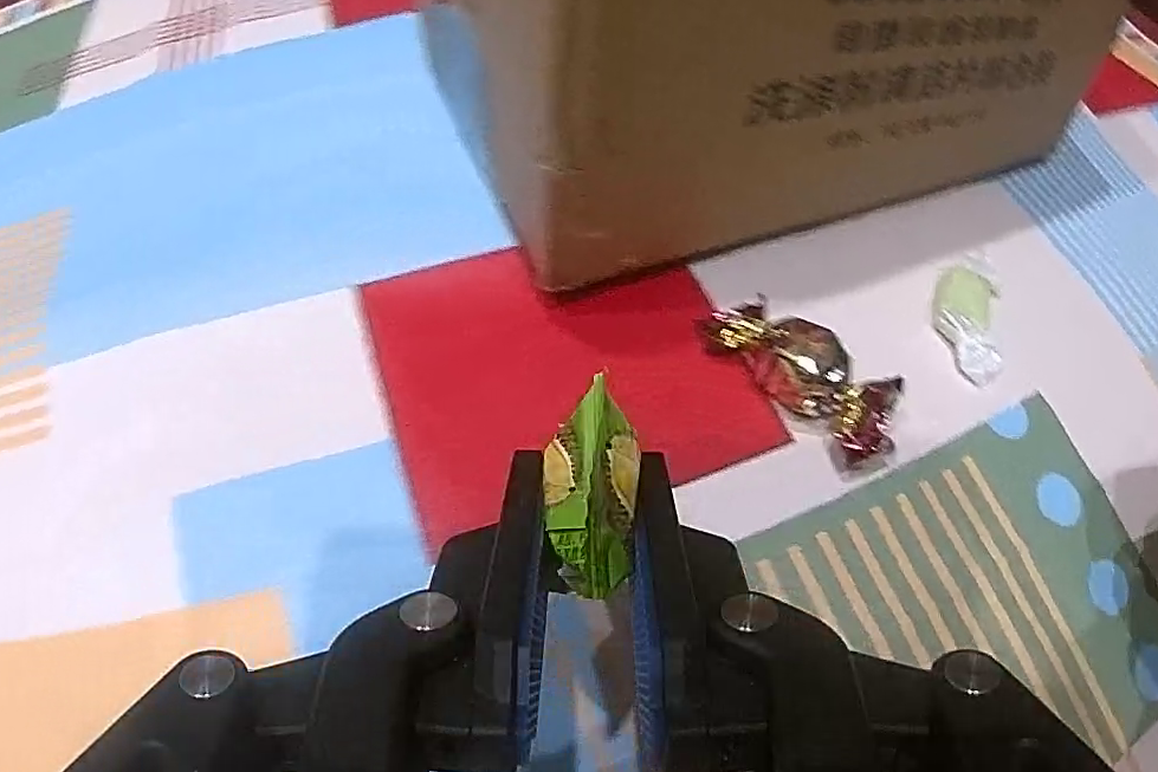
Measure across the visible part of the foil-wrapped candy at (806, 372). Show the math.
Real size ≈ 2.3 cm
Edges: (778, 404), (837, 337)
Size in the image = √((837 - 778)² + (404 - 337)²) = 89 px
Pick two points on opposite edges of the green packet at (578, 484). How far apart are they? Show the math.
Real size ≈ 1.4 cm
Edges: (544, 483), (636, 488)
Size in the image = √((636 - 544)² + (488 - 483)²) = 92 px
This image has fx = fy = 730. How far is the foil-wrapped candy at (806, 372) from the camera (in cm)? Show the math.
Depth = focal length × real size / size in the image = 730 × 2.3 / 89 = 18.9 cm
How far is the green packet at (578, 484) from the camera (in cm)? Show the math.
Depth = focal length × real size / size in the image = 730 × 1.4 / 92 = 11.1 cm
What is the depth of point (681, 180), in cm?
18.3
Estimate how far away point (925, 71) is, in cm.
18.7
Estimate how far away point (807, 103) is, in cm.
17.9
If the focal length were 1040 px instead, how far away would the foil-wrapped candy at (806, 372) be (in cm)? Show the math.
Depth = focal length × real size / size in the image = 1040 × 2.3 / 89 = 26.9 cm
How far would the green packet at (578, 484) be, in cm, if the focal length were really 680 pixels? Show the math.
Depth = focal length × real size / size in the image = 680 × 1.4 / 92 = 10.3 cm
